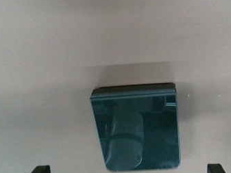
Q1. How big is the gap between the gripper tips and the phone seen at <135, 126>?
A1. ~7.0 cm.

